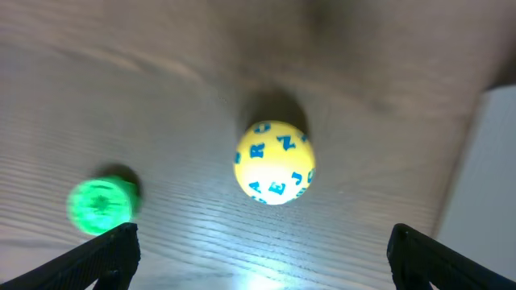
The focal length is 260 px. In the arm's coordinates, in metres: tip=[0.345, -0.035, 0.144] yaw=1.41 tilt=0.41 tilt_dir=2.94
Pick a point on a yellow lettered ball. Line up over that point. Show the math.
Yellow lettered ball: pixel (275, 158)
Going straight down, the gripper lands at: (255, 186)
Error right in the image: about 0.014 m
Error up in the image: about 0.021 m
Image right, in the arm's axes = (cos(yaw), sin(yaw)) = (cos(1.41), sin(1.41)) = (0.160, 0.987)
Image up, in the arm's axes = (-sin(yaw), cos(yaw)) = (-0.987, 0.160)
Move = error right * image right + error up * image up = 0.014 * (0.160, 0.987) + 0.021 * (-0.987, 0.160) = (-0.018, 0.017) m
Target = tip + move = (0.345, -0.035) + (-0.018, 0.017) = (0.327, -0.018) m
Length of the move = sqrt((-0.018)^2 + 0.017^2) = 0.025 m
Already lined up (within 0.02 m)? 0.025 >= 0.02, so no
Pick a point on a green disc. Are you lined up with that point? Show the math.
Green disc: pixel (102, 198)
Going straight down, the gripper lands at: (255, 186)
Error right in the image: about -0.133 m
Error up in the image: about -0.019 m
Image right, in the arm's axes = (cos(yaw), sin(yaw)) = (cos(1.41), sin(1.41)) = (0.160, 0.987)
Image up, in the arm's axes = (-sin(yaw), cos(yaw)) = (-0.987, 0.160)
Move = error right * image right + error up * image up = -0.133 * (0.160, 0.987) + (-0.019) * (-0.987, 0.160) = (-0.003, -0.134) m
Target = tip + move = (0.345, -0.035) + (-0.003, -0.134) = (0.342, -0.169) m
Length of the move = sqrt((-0.003)^2 + (-0.134)^2) = 0.134 m
Lined up (within 0.02 m)? 0.134 >= 0.02, so no
